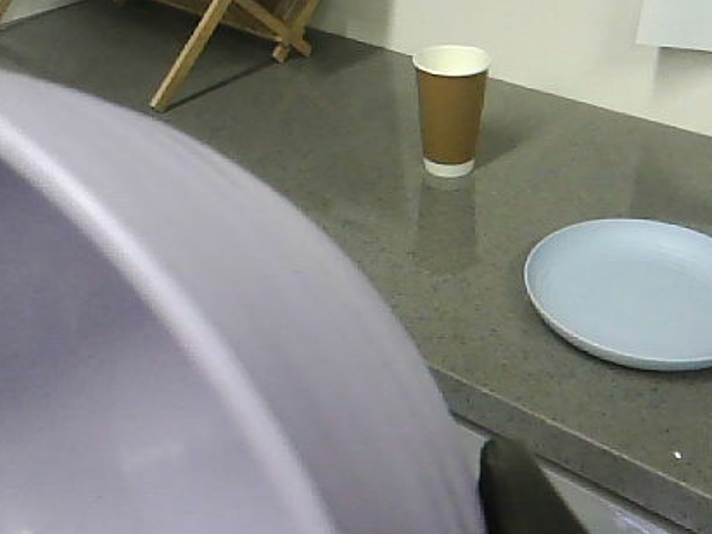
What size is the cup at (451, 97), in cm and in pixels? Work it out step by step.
Real span: about 14.8 cm
Opposite edges: (451, 45), (451, 177)
Apparent span = 177 - 45 = 132 px
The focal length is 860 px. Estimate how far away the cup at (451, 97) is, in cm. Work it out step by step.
Depth = focal length * real span / apparent span = 860 * 14.8 / 132 = 96.4 cm
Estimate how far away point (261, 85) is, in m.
1.20
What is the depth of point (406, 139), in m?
1.07
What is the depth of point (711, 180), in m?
1.00
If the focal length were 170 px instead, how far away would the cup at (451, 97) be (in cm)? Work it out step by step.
Depth = focal length * real span / apparent span = 170 * 14.8 / 132 = 19.1 cm
